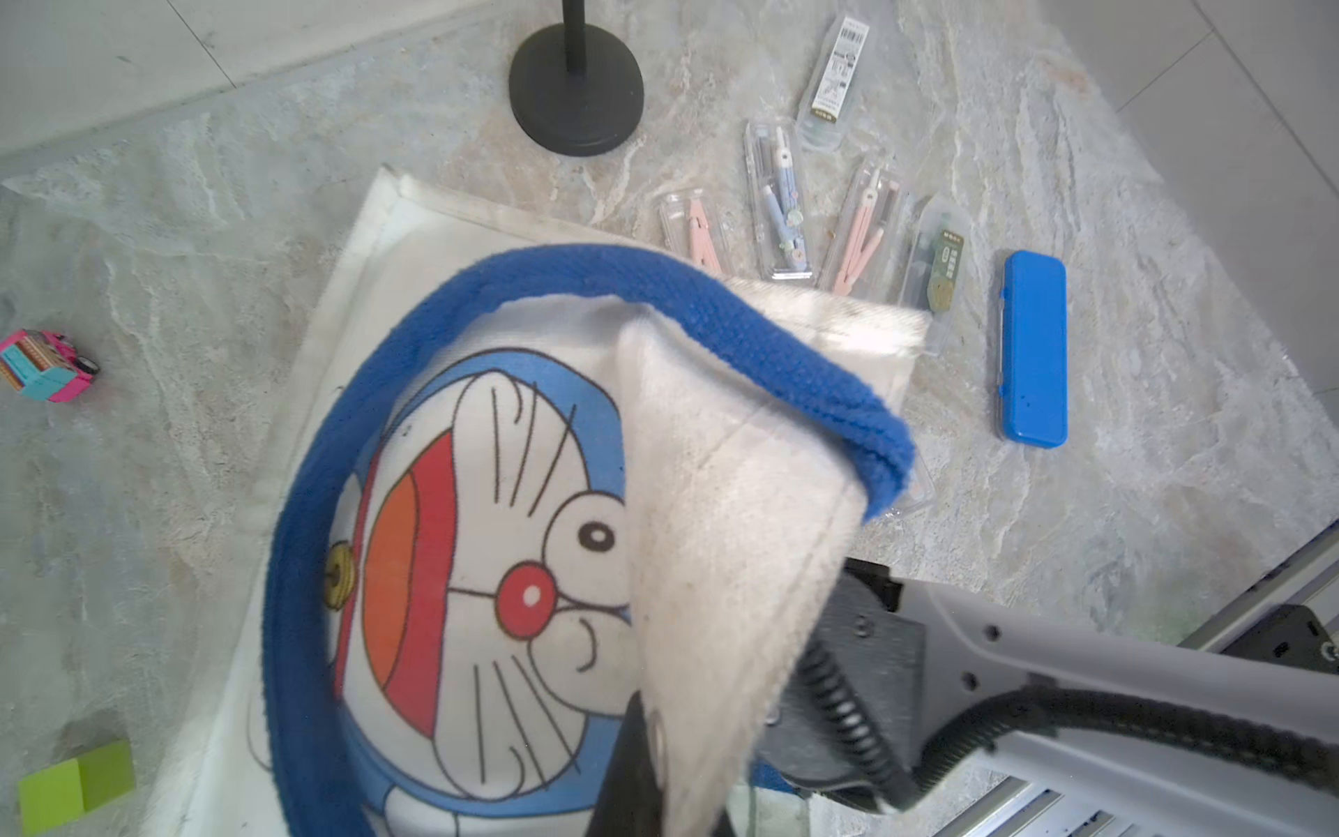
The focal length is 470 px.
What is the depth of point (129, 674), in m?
0.288
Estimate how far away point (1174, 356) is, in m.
0.412
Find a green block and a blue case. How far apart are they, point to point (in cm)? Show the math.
Green block: pixel (104, 765), depth ≈ 26.8 cm
Blue case: pixel (1034, 364), depth ≈ 37.8 cm
Gap in the image plane ≈ 66.6 cm
Depth gap = 37.8 − 26.8 = 11.0 cm
Total distance = √(gap in the image plane² + depth gap²) = √(66.6² + 11.0²) = 67.5 cm
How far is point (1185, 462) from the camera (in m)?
0.393
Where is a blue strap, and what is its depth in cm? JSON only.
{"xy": [830, 405], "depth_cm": 10.3}
